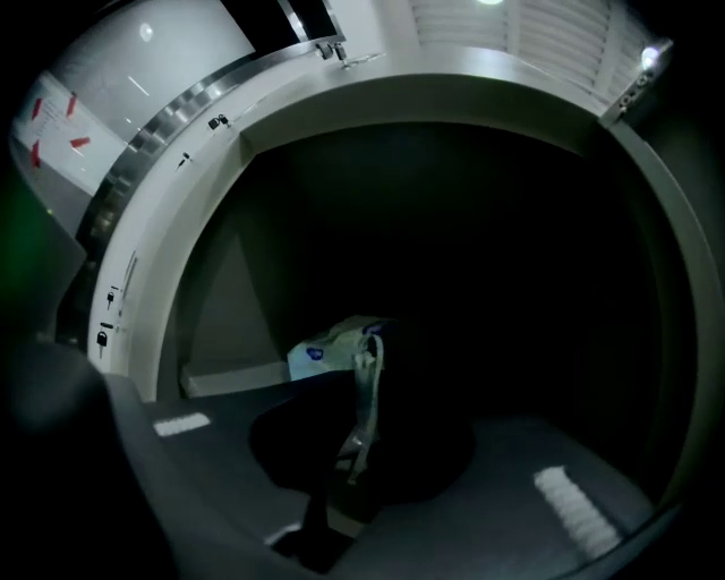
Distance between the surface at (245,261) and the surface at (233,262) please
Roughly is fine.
Approx. 11 mm.
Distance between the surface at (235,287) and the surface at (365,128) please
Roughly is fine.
Approx. 172 mm.
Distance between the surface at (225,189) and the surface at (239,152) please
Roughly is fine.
Approx. 35 mm.
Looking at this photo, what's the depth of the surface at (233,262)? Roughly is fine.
Approx. 138 mm.
